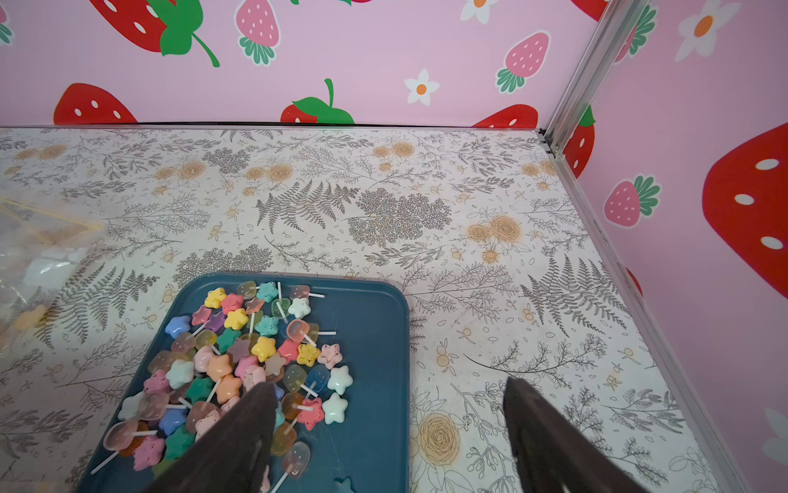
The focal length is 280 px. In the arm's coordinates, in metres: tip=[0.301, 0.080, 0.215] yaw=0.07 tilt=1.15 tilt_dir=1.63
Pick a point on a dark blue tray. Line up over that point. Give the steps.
Dark blue tray: pixel (359, 449)
Going straight down, the gripper lands at: (387, 451)
Error right in the picture: about -0.025 m
Error up in the picture: about 0.001 m
Picture right, in the arm's axes = (cos(yaw), sin(yaw)) = (cos(0.07), sin(0.07)) = (0.998, 0.070)
Picture up, in the arm's axes = (-sin(yaw), cos(yaw)) = (-0.070, 0.998)
Move = error right * picture right + error up * picture up = -0.025 * (0.998, 0.070) + 0.001 * (-0.070, 0.998) = (-0.025, -0.001) m
Goal = tip + move = (0.301, 0.080) + (-0.025, -0.001) = (0.276, 0.079) m
Distance to move = sqrt((-0.025)^2 + (-0.001)^2) = 0.025 m
Lined up to begin with (within 0.02 m)? 0.025 >= 0.02, so no
